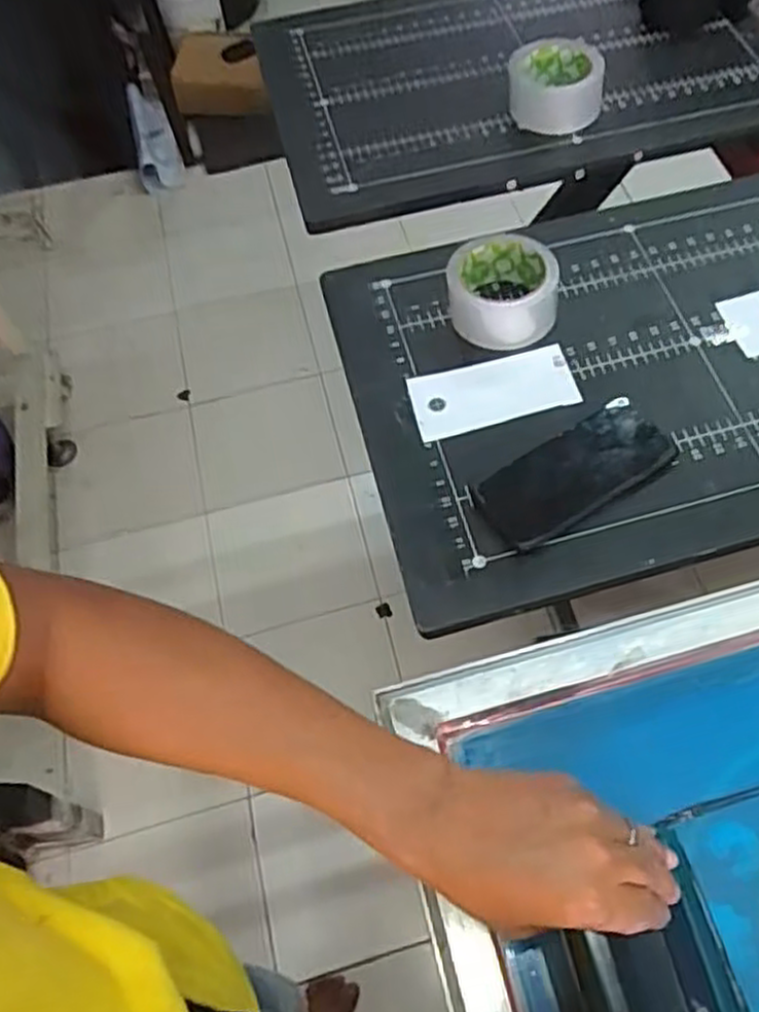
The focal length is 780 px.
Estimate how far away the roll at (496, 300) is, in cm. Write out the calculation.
Edges: (502, 234), (502, 352)
Real size ≈ 10.7 cm
Size in the image = 352 − 234 = 118 px
Distance from the camera = focal length × real size / size in the image = 780 × 10.7 / 118 = 70.7 cm
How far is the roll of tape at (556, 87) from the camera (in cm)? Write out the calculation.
Edges: (556, 38), (556, 136)
Real size ≈ 10.9 cm
Size in the image = 136 − 38 = 98 px
Distance from the camera = focal length × real size / size in the image = 780 × 10.9 / 98 = 86.8 cm
